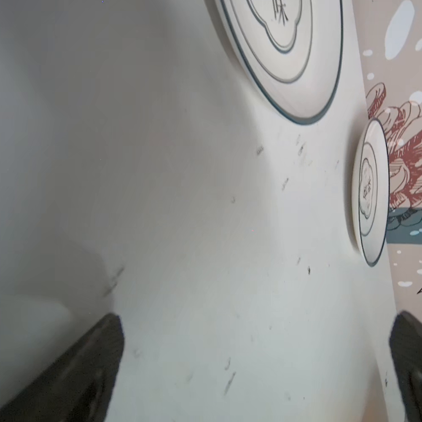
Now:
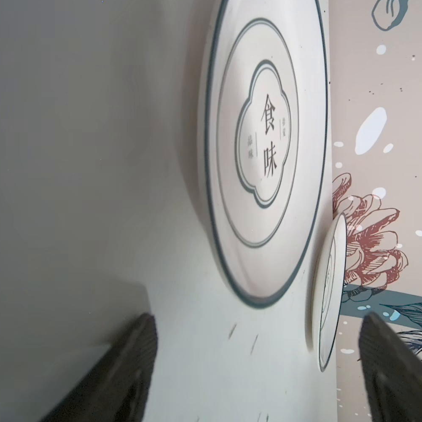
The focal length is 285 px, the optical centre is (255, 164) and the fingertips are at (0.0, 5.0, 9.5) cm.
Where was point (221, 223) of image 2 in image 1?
[234, 21]
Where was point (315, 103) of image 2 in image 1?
out of view
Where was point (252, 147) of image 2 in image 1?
out of view
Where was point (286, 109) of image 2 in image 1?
out of view
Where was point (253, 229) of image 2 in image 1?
[270, 61]
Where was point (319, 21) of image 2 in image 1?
out of view
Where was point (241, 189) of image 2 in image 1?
[250, 13]
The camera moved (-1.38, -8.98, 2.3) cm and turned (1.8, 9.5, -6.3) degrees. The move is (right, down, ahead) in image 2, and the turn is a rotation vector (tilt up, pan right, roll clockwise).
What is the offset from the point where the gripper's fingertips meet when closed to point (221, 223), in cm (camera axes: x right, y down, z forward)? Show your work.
In image 1: (234, 21)
Lens distortion: small
Without the rotation = (234, 21) rotated by (-1.8, -9.5, 6.3) degrees = (202, 25)
Disparity in y = 25 - 223 = -198 px
Pixels from centre = 25 - 164 = -139 px
Depth = (focal length * move down - pixels from centre * move ahead) / disparity = (285 * (-8.98) - (-139) * 2.3) / (-198) = (-2559.3 - (-319.7)) / (-198) = -2239.6 / (-198) = 11.3 cm
Right of the camera = (x - centre x) * depth / focal length = (221 - 255) * 11.3 / 285 = -1.3 cm
Down from the camera = (y - centre y) * depth / focal length = (223 - 164) * 11.3 / 285 = 2.3 cm
From the fingertips = (right, down, depth) - fingertips = (-1.3, 2.3, 11.3) - (0.0, 5.0, 9.5) = (-1.3, -2.7, 1.8) cm
Between the fingers? no
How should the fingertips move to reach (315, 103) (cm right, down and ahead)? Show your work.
In image 1: out of view, so can't triangulate
Depth by eye ~ 23.2 cm
Right of the camera ~ 4.9 cm
Down from the camera ~ -4.6 cm
From the fingertips = (right, down, depth) - fingertips = (4.9, -4.6, 23.2) - (0.0, 5.0, 9.5) = (4.9, -9.6, 13.7) cm
Between the fingers? no
